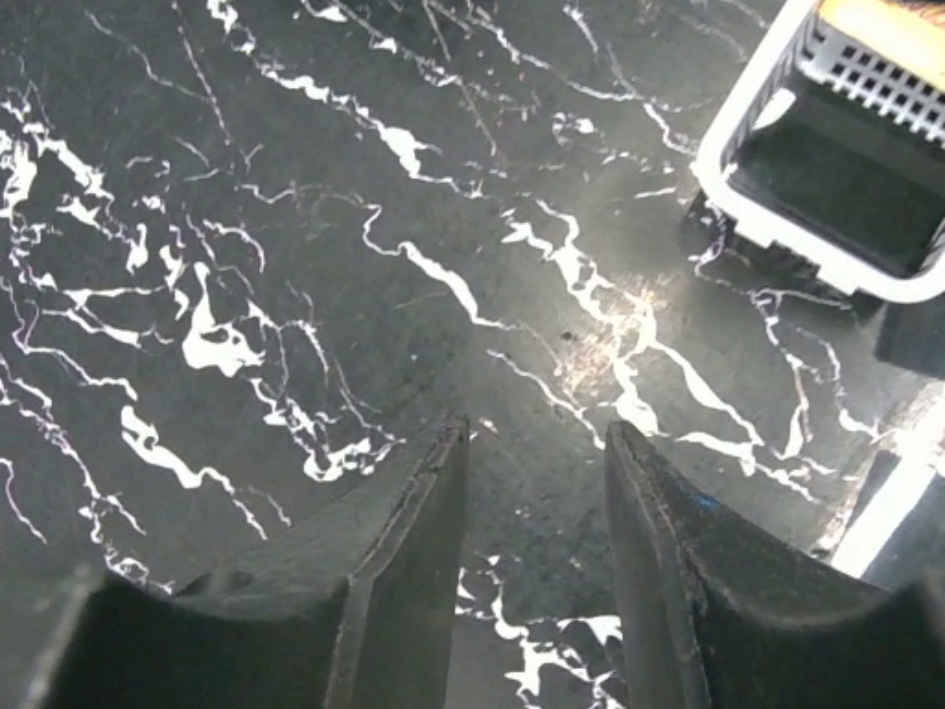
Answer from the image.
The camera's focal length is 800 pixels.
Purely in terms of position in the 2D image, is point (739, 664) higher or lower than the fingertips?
Lower
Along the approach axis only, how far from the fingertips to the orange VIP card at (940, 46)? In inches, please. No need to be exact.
Approximately 8 inches
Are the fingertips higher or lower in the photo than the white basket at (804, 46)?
Lower
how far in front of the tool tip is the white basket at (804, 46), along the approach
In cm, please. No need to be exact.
Approximately 23 centimetres
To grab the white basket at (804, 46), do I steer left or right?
Right
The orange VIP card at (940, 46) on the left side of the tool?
No
